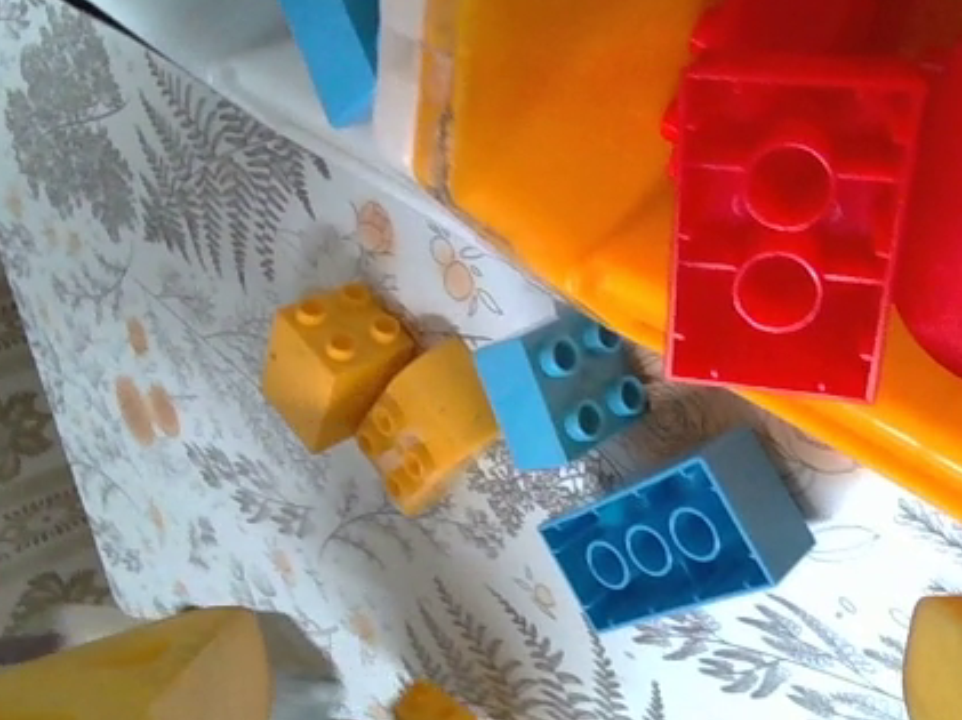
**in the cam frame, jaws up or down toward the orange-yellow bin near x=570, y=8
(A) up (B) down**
A

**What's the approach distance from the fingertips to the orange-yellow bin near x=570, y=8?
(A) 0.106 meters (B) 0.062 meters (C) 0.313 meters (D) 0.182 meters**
B

